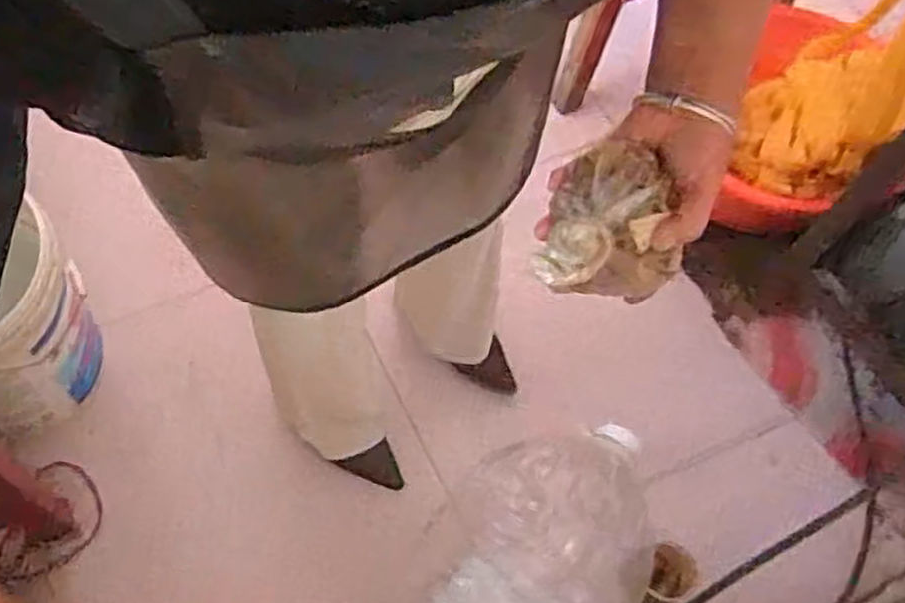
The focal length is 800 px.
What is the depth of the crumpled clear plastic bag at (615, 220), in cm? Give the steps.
Edges: (606, 138), (606, 295)
Actual span ~ 11.2 cm
Span in the image = 295 - 138 = 157 px
Depth = focal length * actual span / span in the image = 800 * 11.2 / 157 = 57.1 cm
